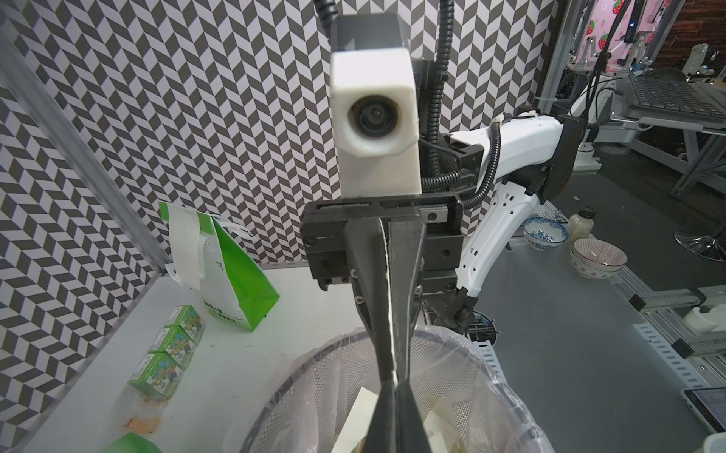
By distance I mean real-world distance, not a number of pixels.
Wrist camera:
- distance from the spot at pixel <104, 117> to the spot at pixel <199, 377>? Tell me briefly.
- I get 0.508 meters.
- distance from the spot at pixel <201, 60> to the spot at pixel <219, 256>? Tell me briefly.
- I get 0.344 meters.
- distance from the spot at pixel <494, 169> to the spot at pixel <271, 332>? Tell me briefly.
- I get 0.522 meters.
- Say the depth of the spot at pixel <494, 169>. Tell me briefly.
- Estimated at 0.295 meters.
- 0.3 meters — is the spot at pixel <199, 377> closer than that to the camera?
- Nope
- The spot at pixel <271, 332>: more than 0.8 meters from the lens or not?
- Nope
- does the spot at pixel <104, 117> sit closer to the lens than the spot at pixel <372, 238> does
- Nope
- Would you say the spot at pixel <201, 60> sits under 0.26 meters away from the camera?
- Nope
